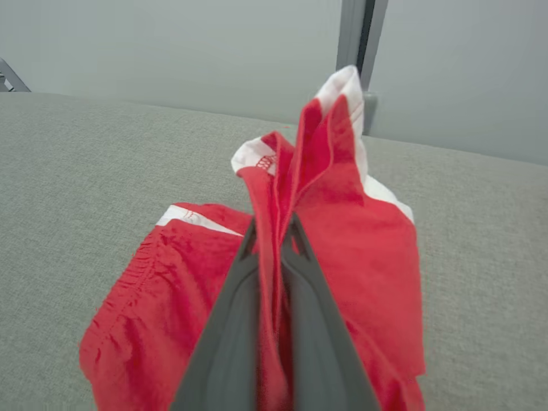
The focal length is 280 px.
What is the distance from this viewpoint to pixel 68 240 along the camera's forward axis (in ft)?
0.762

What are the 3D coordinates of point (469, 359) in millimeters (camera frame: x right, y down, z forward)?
(117, 92, 164)

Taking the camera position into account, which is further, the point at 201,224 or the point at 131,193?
the point at 131,193

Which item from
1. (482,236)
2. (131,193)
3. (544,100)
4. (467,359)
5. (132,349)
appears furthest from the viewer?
(544,100)

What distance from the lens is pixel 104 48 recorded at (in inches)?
24.99

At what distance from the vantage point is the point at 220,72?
583mm

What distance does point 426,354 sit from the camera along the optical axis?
6.57 inches

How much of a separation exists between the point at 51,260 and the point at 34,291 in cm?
2.5

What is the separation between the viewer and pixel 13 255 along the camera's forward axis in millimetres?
228

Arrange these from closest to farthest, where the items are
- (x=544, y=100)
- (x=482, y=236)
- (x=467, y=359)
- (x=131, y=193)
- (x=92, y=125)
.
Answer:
(x=467, y=359) < (x=482, y=236) < (x=131, y=193) < (x=92, y=125) < (x=544, y=100)

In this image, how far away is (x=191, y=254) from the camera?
16.5 cm

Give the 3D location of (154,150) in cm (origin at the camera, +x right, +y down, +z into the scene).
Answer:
(-12.7, -5.9, 29.8)

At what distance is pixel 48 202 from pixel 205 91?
1.517 feet

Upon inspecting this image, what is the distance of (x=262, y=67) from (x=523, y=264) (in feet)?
1.664

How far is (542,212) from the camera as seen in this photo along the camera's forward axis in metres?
0.227

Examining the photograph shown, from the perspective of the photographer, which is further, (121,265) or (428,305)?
(121,265)

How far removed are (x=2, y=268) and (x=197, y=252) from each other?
0.610 ft

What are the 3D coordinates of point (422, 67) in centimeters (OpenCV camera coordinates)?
(24.5, -23.0, 45.3)

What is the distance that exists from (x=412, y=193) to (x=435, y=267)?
7.1 cm

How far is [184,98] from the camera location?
681 mm

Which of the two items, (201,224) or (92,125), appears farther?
(92,125)

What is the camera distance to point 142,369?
0.441 ft

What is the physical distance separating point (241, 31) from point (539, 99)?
51.2cm
